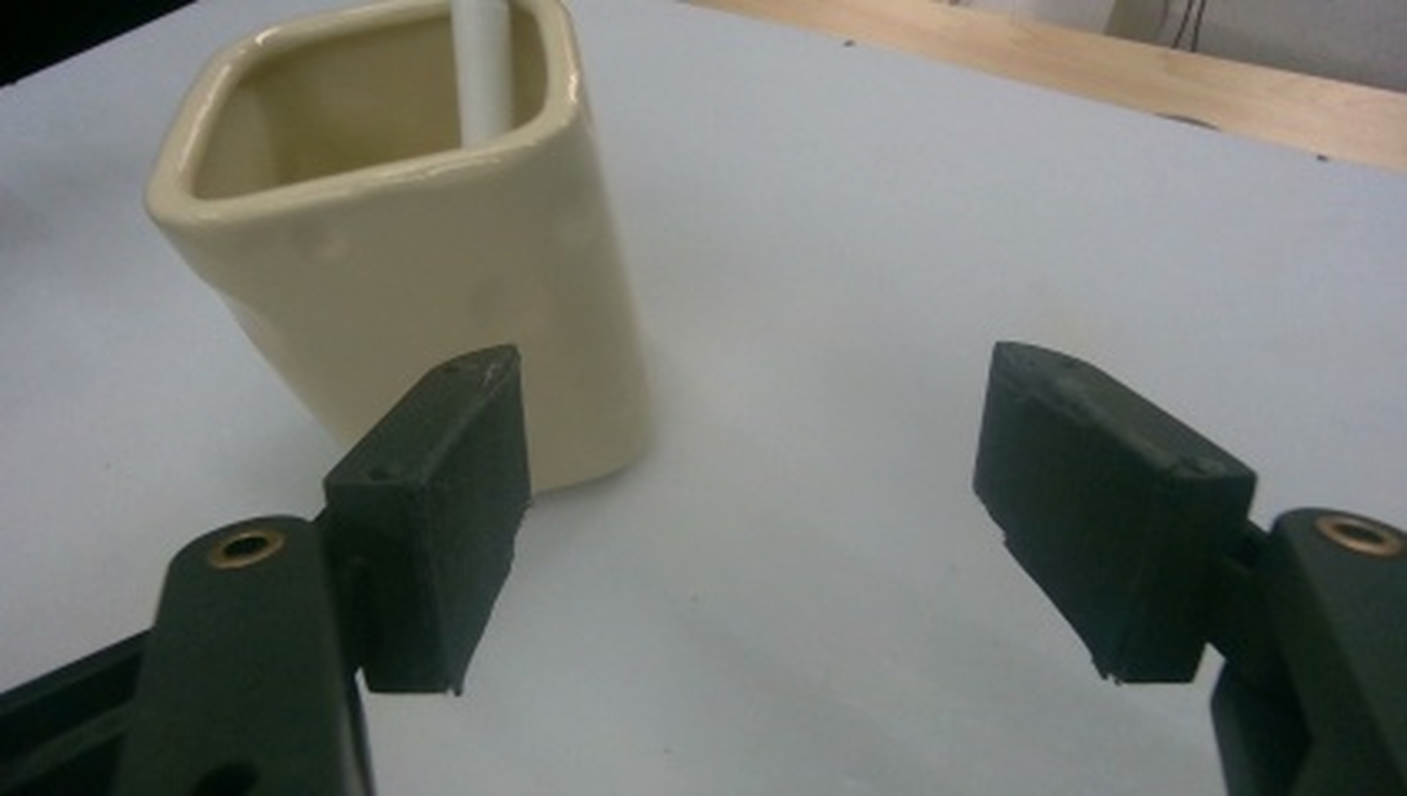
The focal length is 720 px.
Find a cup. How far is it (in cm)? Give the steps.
Pixel: (393, 250)
Edges: (225, 298), (607, 214)
Apparent size = √((607 − 225)² + (298 − 214)²) = 391 px
True size ≈ 7.4 cm
Depth = focal length × true size / apparent size = 720 × 7.4 / 391 = 13.6 cm
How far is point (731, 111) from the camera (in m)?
0.325
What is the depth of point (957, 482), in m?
0.200
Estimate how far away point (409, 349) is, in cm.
15.1
